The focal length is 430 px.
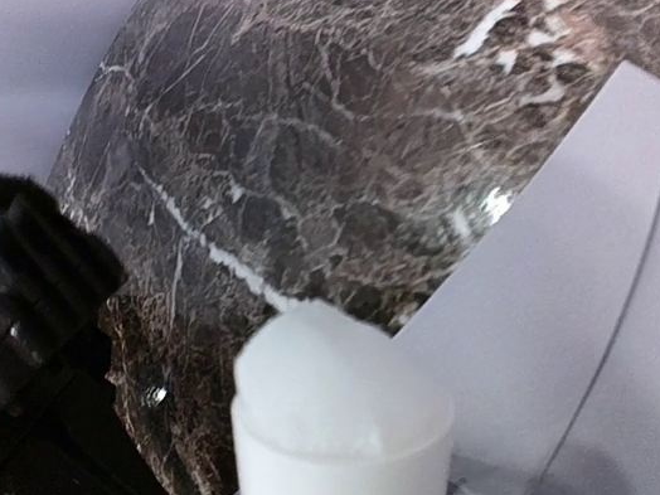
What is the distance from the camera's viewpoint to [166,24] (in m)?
0.281

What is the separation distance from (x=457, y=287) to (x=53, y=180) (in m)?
0.461

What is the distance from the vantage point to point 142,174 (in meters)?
0.231

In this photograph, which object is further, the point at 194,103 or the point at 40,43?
the point at 40,43

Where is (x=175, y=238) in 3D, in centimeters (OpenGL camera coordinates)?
(-7.0, 0.4, -18.8)

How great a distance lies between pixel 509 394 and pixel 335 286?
0.188 feet

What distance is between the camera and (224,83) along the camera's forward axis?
0.194 metres

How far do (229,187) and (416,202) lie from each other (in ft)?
0.280

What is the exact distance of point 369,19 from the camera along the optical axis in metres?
0.140

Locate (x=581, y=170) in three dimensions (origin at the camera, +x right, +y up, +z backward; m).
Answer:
(0.057, 0.018, -0.085)

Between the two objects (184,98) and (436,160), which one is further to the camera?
(184,98)

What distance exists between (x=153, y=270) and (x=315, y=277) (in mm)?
106

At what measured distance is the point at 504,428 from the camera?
0.275 feet

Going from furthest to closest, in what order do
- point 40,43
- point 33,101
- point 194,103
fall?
point 33,101 → point 40,43 → point 194,103

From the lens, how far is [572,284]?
0.082m

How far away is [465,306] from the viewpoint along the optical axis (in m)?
0.097

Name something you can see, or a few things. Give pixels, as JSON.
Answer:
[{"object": "glue stick", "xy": [339, 420]}]

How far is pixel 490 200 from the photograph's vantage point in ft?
0.324
